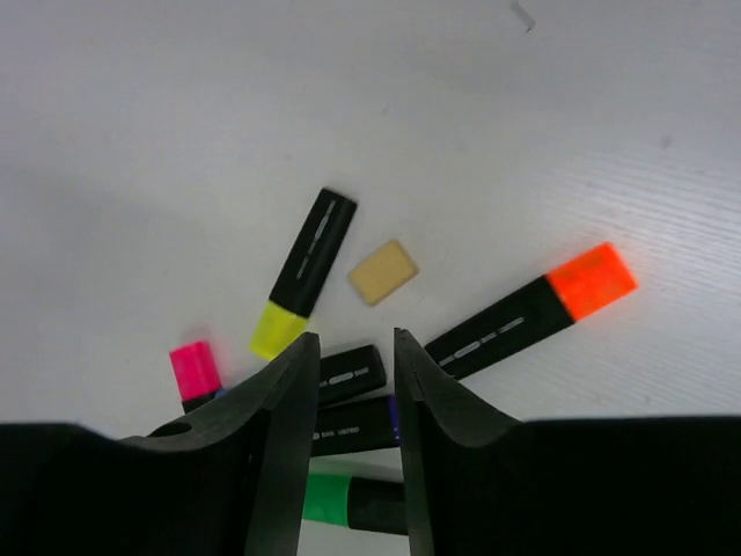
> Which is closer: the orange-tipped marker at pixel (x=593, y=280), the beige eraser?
the orange-tipped marker
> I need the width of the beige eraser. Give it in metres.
approximately 0.023 meters
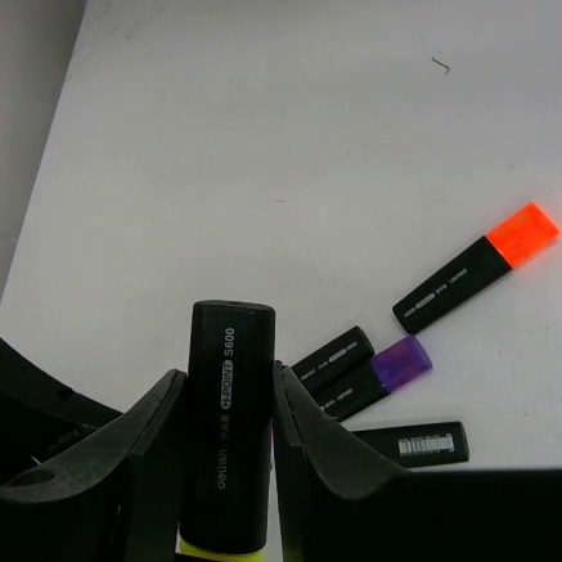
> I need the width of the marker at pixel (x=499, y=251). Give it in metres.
approximately 0.025 meters
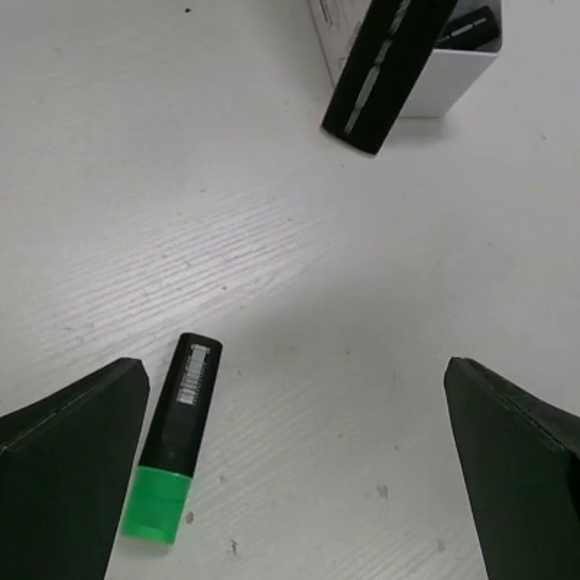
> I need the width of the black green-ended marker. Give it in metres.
approximately 0.026 meters
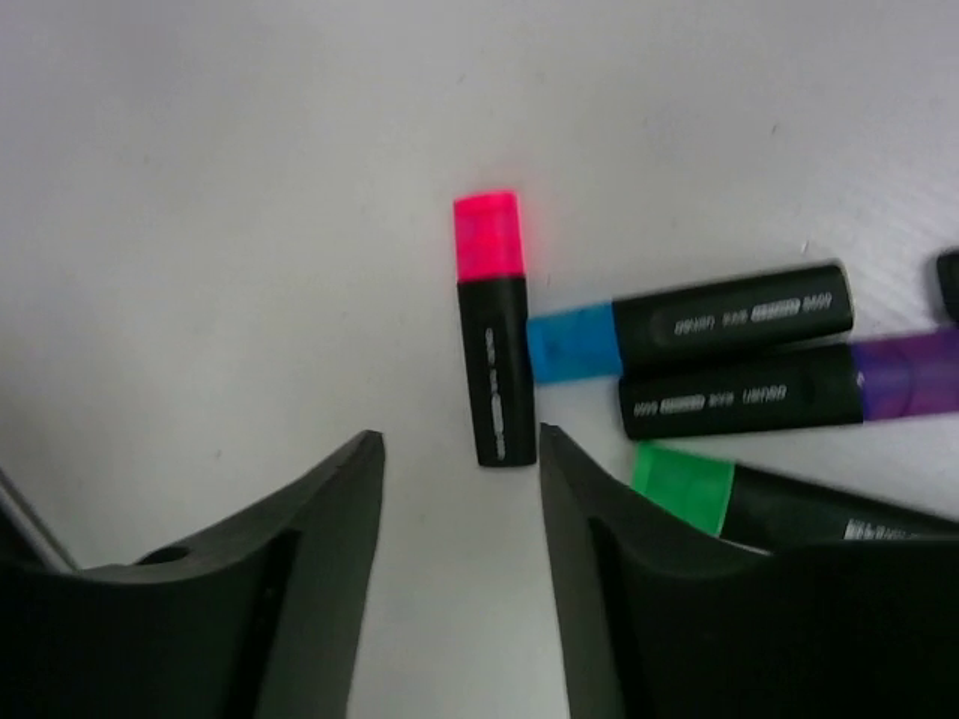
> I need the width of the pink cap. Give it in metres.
approximately 0.025 meters
